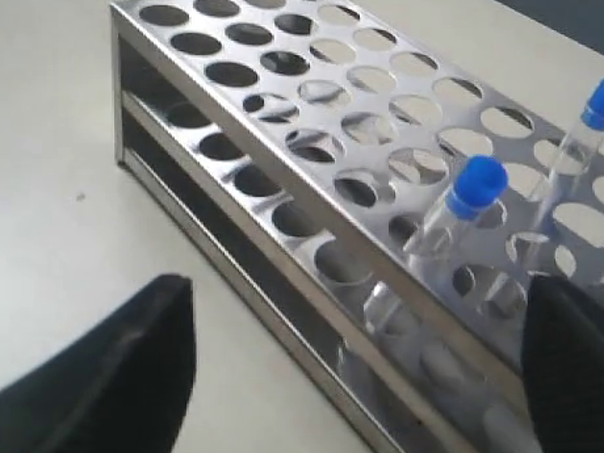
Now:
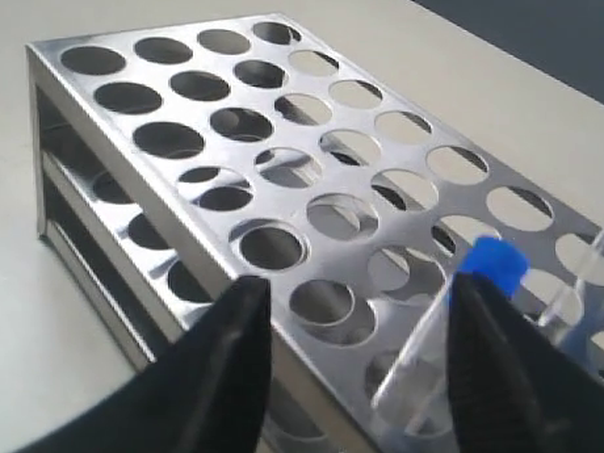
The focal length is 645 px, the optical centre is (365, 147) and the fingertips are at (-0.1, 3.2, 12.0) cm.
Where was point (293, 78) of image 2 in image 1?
[322, 27]
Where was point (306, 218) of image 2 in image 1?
[341, 129]
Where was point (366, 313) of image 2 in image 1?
[388, 190]
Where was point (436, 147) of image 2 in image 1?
[440, 79]
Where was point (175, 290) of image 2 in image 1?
[243, 190]
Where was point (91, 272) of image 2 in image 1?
[165, 186]
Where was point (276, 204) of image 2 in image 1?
[318, 120]
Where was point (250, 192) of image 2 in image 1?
[296, 113]
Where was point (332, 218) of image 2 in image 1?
[361, 130]
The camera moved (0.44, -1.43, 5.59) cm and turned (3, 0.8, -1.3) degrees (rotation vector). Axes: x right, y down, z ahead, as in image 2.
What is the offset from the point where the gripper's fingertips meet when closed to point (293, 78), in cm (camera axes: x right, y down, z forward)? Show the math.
In image 1: (322, 27)
Lens distortion: small
With the camera's turn undone = (322, 27) rotated by (-3, -0.8, 1.3) degrees = (316, 60)
Parallax in x = 316 - 293 = 23 px
Pixels from centre = 316 - 365 = -49 px
Depth = (focal length * move right - pixels from centre * move ahead) / parallax = (645 * 0.44 - (-49) * 5.59) / 23 = (283.8 - (-273.91)) / 23 = 557.71 / 23 = 24.2 cm
Right of the camera = (x - centre x) * depth / focal length = (293 - 365) * 24.2 / 645 = -2.7 cm
Down from the camera = (y - centre y) * depth / focal length = (78 - 147) * 24.2 / 645 = -2.6 cm
From the fingertips = (right, down, depth) - fingertips = (-2.7, -2.6, 24.2) - (-0.1, 3.2, 12.0) = (-2.6, -5.8, 12.2) cm
Is that point where the fingertips would close? no
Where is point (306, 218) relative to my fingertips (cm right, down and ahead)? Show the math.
In image 1: (341, 129)
Lens distortion: small
With the camera's turn undone = (341, 129) rotated by (-3, -0.8, 1.3) degrees = (332, 162)
Parallax in y = 162 - 218 = -56 px
Pixels from centre = 162 - 147 = 15 px
Depth = (focal length * move down - pixels from centre * move ahead) / parallax = (645 * (-1.43) - 15 * 5.59) / (-56) = (-922.35 - 83.85) / (-56) = -1006.2 / (-56) = 18.0 cm
Right of the camera = (x - centre x) * depth / focal length = (306 - 365) * 18.0 / 645 = -1.6 cm
Down from the camera = (y - centre y) * depth / focal length = (218 - 147) * 18.0 / 645 = 2.0 cm
From the fingertips = (right, down, depth) - fingertips = (-1.6, 2.0, 18.0) - (-0.1, 3.2, 12.0) = (-1.5, -1.2, 6.0) cm
Is that point where the fingertips would close? no
